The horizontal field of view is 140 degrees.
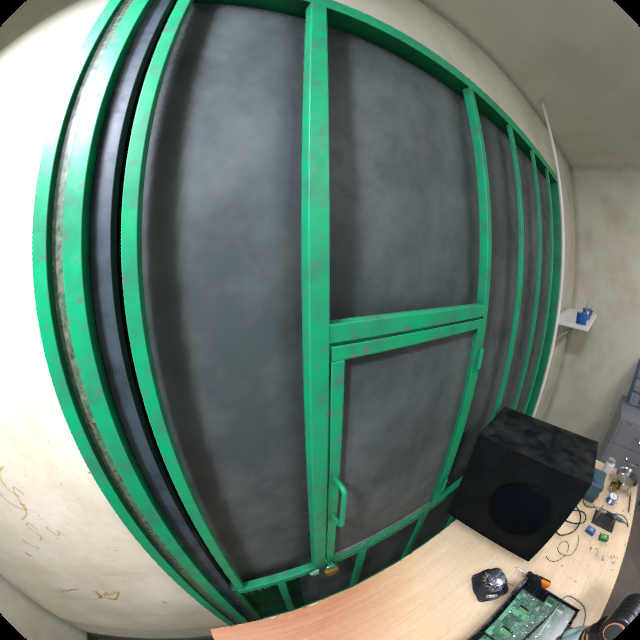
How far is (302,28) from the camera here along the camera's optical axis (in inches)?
9.91

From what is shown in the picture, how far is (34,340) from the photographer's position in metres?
0.197

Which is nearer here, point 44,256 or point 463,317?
point 44,256

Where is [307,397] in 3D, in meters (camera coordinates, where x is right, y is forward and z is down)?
(-0.017, 0.351, 0.107)

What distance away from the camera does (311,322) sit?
0.320 m

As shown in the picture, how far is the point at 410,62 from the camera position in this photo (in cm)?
35.5

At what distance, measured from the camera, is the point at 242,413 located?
35.4 centimetres

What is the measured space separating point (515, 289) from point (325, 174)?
75.2 cm

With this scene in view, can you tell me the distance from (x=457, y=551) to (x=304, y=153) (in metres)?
1.048

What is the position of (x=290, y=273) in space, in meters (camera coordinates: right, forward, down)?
(-0.040, 0.347, -0.063)

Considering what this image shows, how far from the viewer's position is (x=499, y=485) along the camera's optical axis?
0.513 meters

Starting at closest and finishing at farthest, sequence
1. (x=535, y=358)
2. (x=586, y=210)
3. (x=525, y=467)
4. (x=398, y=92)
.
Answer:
(x=398, y=92) < (x=525, y=467) < (x=535, y=358) < (x=586, y=210)

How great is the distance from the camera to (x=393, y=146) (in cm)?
38.0

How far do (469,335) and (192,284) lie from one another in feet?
1.772

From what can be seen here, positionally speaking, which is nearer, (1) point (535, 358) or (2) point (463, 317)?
(2) point (463, 317)

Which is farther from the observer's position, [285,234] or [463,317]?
[463,317]

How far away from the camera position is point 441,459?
0.591 meters

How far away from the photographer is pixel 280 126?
29.3 cm

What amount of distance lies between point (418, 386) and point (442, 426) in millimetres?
187

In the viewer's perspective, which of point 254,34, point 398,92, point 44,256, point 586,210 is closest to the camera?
point 44,256

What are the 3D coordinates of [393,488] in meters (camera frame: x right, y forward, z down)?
(0.174, 0.514, 0.399)

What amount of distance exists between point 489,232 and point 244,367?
1.854 ft

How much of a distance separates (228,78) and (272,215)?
0.229m
